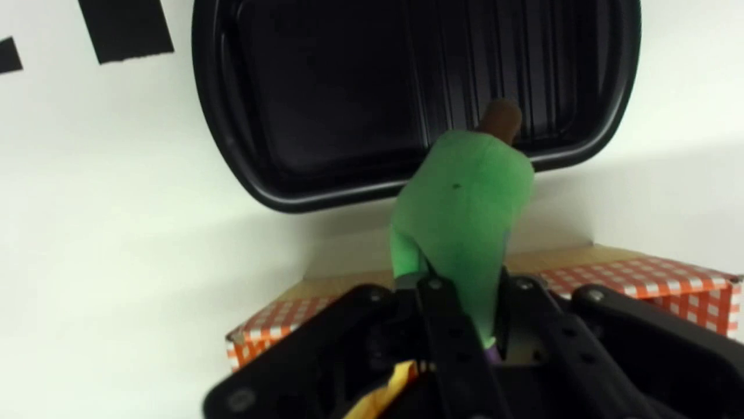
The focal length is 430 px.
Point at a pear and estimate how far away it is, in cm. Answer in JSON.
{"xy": [464, 185], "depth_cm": 15.2}
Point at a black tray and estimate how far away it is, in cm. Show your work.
Position in the image: (331, 87)
Edges: (201, 106), (626, 106)
Span in pixels = 626 - 201 = 425 px
True span ≈ 25.7 cm
Depth = focal length · true span / span in pixels = 430 · 25.7 / 425 = 26.0 cm
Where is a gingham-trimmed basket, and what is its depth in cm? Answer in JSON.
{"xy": [628, 278], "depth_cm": 23.3}
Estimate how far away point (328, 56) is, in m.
0.274
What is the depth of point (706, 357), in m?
0.096
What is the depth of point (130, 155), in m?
0.298
